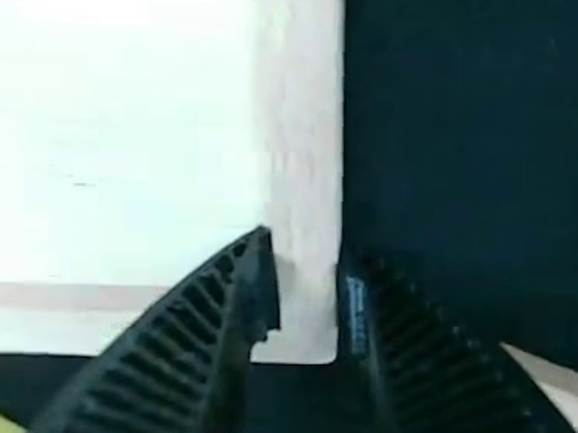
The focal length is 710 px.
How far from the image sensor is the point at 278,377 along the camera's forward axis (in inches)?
5.72

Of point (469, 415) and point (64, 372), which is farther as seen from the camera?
point (64, 372)

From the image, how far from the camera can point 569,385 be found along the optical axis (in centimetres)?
14.1

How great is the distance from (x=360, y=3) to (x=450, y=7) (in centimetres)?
1.4

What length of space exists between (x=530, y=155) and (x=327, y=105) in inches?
1.39

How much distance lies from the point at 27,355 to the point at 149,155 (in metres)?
0.049

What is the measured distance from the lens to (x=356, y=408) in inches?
5.90

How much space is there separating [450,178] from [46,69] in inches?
2.90

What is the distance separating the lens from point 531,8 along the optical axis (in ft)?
0.345

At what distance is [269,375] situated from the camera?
14.5 cm

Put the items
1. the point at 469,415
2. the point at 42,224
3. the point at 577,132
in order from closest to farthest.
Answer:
the point at 469,415
the point at 577,132
the point at 42,224

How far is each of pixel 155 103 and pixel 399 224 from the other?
49 mm

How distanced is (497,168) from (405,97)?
2.1cm

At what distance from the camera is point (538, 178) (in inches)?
4.70

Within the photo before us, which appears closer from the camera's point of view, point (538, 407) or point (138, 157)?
point (538, 407)

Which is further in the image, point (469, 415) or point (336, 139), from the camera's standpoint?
point (336, 139)

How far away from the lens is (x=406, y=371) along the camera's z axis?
98 mm

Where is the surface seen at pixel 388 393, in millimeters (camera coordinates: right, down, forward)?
(13, 23, 95)

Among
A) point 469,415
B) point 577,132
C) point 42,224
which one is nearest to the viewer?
point 469,415

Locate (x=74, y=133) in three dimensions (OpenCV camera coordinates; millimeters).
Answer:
(-39, -15, 133)

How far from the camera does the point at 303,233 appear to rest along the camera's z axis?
0.127 metres

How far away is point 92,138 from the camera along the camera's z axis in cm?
13.3

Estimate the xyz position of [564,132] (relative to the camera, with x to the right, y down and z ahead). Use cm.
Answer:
(4.6, -1.4, 11.5)
